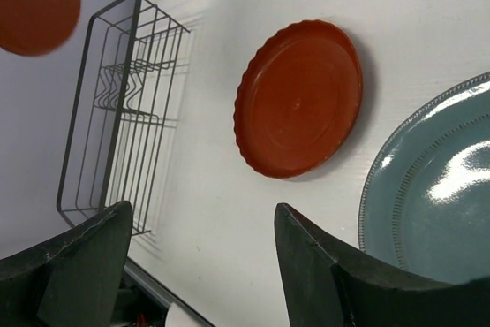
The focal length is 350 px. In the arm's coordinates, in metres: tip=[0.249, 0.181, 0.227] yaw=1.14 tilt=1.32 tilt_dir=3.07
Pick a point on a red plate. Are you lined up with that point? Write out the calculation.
Red plate: pixel (300, 88)
Spot straight below the gripper: (422, 233)
Gap right in the picture: about -0.102 m
Gap up in the picture: about 0.164 m
Picture right, in the arm's axes = (cos(yaw), sin(yaw)) = (cos(1.14), sin(1.14)) = (0.418, 0.909)
Picture up, in the arm's axes = (-sin(yaw), cos(yaw)) = (-0.909, 0.418)
Move = gap right * picture right + gap up * picture up = -0.102 * (0.418, 0.909) + 0.164 * (-0.909, 0.418) = (-0.192, -0.024) m
Target = tip + move = (0.249, 0.181) + (-0.192, -0.024) = (0.057, 0.157) m
Distance to move = sqrt((-0.192)^2 + (-0.024)^2) = 0.193 m
Lined up (within 0.02 m)? 0.193 >= 0.02, so no
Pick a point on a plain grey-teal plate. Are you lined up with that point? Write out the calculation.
Plain grey-teal plate: pixel (424, 216)
Spot straight below the gripper: (422, 233)
Gap right in the picture: about 0.004 m
Gap up in the picture: about 0.013 m
Picture right, in the arm's axes = (cos(yaw), sin(yaw)) = (cos(1.14), sin(1.14)) = (0.418, 0.909)
Picture up, in the arm's axes = (-sin(yaw), cos(yaw)) = (-0.909, 0.418)
Move = gap right * picture right + gap up * picture up = 0.004 * (0.418, 0.909) + 0.013 * (-0.909, 0.418) = (-0.010, 0.009) m
Target = tip + move = (0.249, 0.181) + (-0.010, 0.009) = (0.239, 0.190) m
Distance to move = sqrt((-0.010)^2 + 0.009^2) = 0.013 m
Lined up (within 0.02 m)? 0.013 < 0.02, so yes
